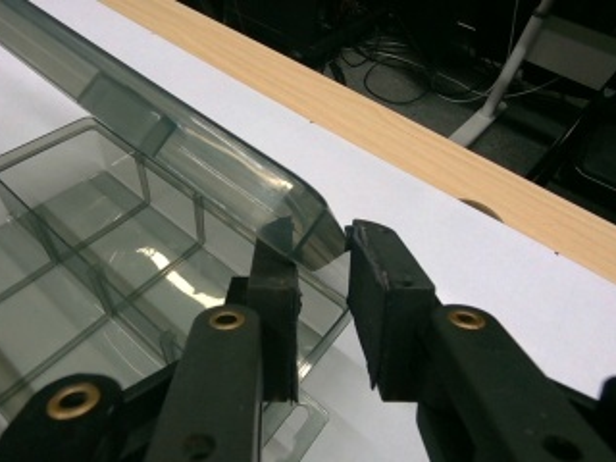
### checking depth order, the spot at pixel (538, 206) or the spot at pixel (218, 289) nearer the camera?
spot at pixel (218, 289)

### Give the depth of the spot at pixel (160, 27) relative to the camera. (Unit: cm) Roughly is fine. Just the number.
46

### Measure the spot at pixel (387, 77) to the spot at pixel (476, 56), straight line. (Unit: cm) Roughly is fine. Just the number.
41

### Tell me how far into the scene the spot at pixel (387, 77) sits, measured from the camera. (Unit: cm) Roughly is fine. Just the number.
167

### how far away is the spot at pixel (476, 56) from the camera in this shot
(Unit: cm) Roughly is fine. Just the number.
175

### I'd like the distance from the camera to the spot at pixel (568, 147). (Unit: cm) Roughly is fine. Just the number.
84

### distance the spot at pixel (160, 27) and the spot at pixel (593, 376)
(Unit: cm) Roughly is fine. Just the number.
49

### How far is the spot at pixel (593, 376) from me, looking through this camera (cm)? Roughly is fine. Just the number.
23

